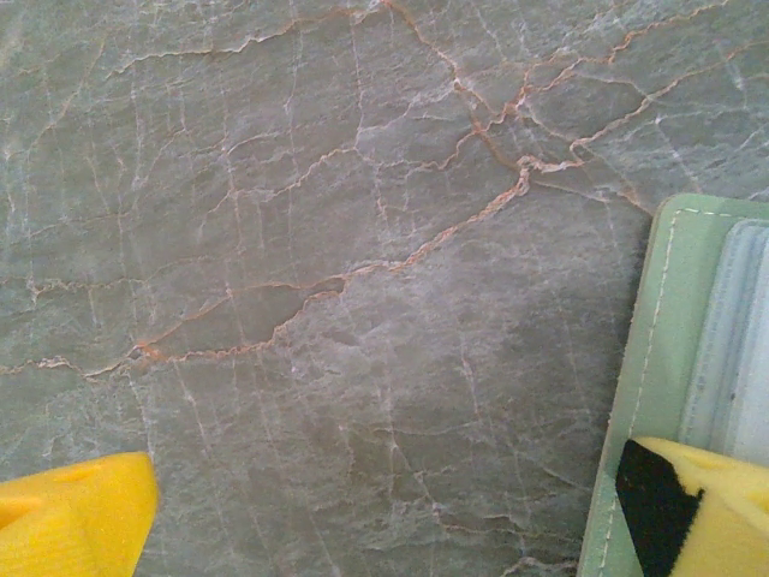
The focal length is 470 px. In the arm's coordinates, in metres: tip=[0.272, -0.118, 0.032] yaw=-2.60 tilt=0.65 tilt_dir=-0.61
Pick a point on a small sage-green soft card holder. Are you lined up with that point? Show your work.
Small sage-green soft card holder: pixel (701, 231)
Where the gripper would land if lowered straight down: (414, 442)
Error right in the image ≈ 0.064 m
Error up in the image ≈ 0.047 m
Image right, in the arm's axes = (cos(yaw), sin(yaw)) = (cos(-2.60), sin(-2.60)) = (-0.857, -0.516)
Image up, in the arm's axes = (-sin(yaw), cos(yaw)) = (0.516, -0.857)
Move = error right · image right + error up · image up = 0.064 · (-0.857, -0.516) + 0.047 · (0.516, -0.857) = (-0.031, -0.073) m
Goal = tip + move = (0.272, -0.118) + (-0.031, -0.073) = (0.241, -0.191) m
Distance to move = √((-0.031)² + (-0.073)²) = 0.079 m
Lined up (within 0.02 m)? 0.079 ≥ 0.02, so no
